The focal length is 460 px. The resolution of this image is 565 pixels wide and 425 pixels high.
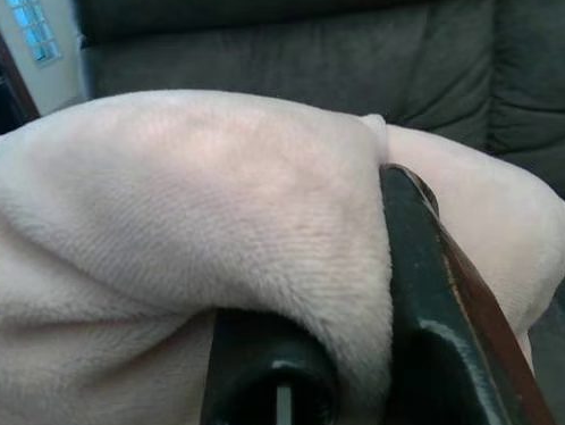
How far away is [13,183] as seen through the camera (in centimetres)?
6.7

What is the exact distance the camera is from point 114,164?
0.06m

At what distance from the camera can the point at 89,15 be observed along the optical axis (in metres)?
0.76

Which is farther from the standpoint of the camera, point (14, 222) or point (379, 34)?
point (379, 34)

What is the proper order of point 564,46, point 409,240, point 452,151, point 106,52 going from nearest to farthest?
point 409,240
point 452,151
point 564,46
point 106,52

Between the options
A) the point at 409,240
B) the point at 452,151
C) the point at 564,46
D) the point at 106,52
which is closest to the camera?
the point at 409,240

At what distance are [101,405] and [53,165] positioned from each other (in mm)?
38

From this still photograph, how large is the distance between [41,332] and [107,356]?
0.01m

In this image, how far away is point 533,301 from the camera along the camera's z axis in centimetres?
9.1

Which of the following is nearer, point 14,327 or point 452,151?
point 14,327

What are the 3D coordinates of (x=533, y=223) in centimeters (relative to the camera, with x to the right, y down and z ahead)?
(5.0, 0.2, 9.1)

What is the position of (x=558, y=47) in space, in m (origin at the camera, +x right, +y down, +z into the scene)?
(0.403, -0.241, 0.669)

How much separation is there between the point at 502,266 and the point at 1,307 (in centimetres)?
8.5

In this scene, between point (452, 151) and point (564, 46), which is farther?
point (564, 46)

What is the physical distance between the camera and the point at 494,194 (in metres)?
0.09

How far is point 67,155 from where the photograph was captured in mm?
64

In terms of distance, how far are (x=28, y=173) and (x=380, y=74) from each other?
2.271 feet

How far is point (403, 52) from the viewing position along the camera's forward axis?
696 mm

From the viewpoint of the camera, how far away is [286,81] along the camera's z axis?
0.72m

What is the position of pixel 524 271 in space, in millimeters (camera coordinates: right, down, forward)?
(46, 11, 88)

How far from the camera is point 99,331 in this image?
0.07 meters

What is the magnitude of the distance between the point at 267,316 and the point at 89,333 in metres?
0.03

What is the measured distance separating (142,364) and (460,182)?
71mm
